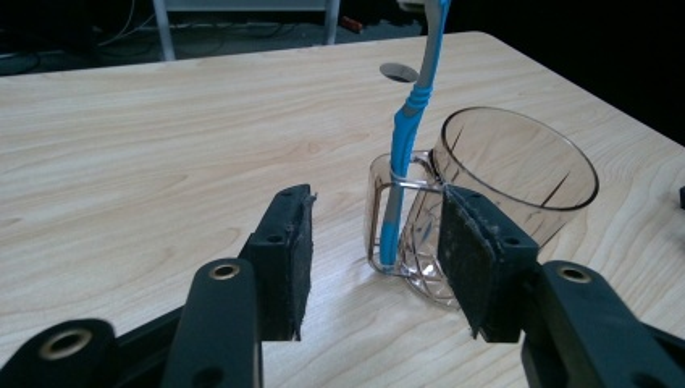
> How far does the camera sit from the slim blue toothbrush at 409,138? A rough figure will do.
It's roughly 16 centimeters from the lens.
> In terms of distance to the camera, which is greater: the surface at 382,348 or the surface at 504,199?
It would be the surface at 382,348.
> Which is closer: the surface at 464,285, the surface at 199,233?
Going with the surface at 464,285.
> Answer this for the image: the surface at 231,181 closer to the camera than the surface at 454,231? Yes or no?
No
> Estimate the camera's range to the surface at 611,209. A rough figure will do.
Roughly 31 centimeters.
